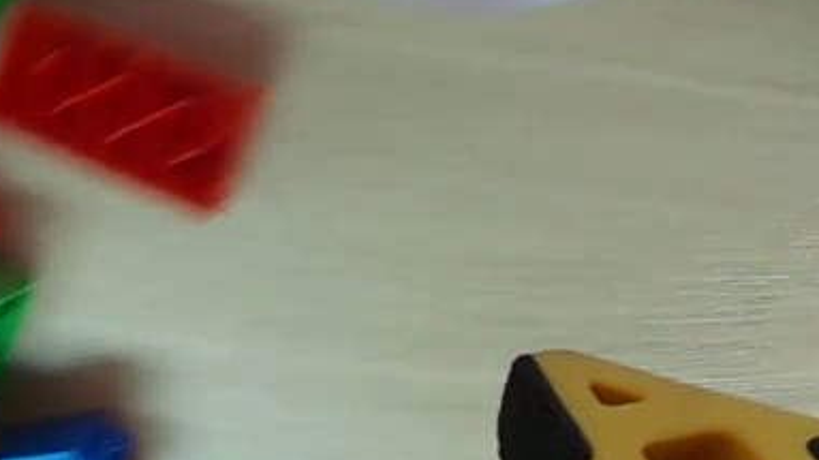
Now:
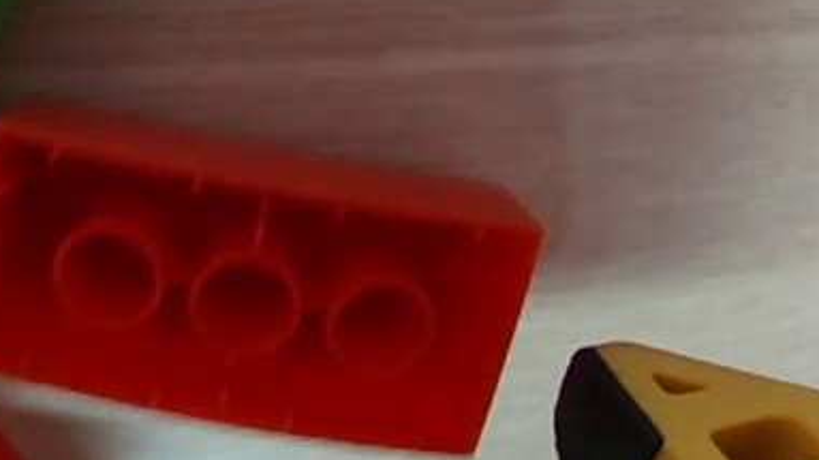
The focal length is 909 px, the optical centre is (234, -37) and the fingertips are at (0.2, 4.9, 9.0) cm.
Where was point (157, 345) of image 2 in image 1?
[75, 116]
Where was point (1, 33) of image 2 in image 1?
out of view
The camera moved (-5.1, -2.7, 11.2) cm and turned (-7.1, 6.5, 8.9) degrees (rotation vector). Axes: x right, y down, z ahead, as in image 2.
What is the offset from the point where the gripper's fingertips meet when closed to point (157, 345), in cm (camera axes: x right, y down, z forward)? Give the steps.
In image 1: (75, 116)
Lens distortion: small
With the camera's turn undone = (75, 116) rotated by (7.1, -6.5, -8.9) degrees = (-13, 36)
Disparity in y = 36 - 345 = -309 px
Pixels from centre = 36 - (-37) = 73 px
Depth = (focal length * move down - pixels from centre * move ahead) / disparity = (909 * (-2.7) - 73 * 11.2) / (-309) = (-2454.3 - 817.6) / (-309) = -3271.9 / (-309) = 10.6 cm
Right of the camera ≈ -1.0 cm
Down from the camera ≈ 4.8 cm
Offset = (right, down, depth) - fingertips = (-1.0, 4.8, 10.6) - (0.2, 4.9, 9.0) = (-1.2, -0.1, 1.6) cm
Between the fingers? maybe
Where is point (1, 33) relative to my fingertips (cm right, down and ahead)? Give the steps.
In image 1: out of view, so can't triangulate
Depth ≈ 11.6 cm
Right of the camera = (x - centre x) * depth / focal length = (1 - 234) * 11.6 / 909 = -3.0 cm
Down from the camera = (y - centre y) * depth / focal length = (33 - (-37)) * 11.6 / 909 = 0.9 cm
Offset = (right, down, depth) - fingertips = (-3.0, 0.9, 11.6) - (0.2, 4.9, 9.0) = (-3.2, -4.0, 2.6) cm
Between the fingers? no
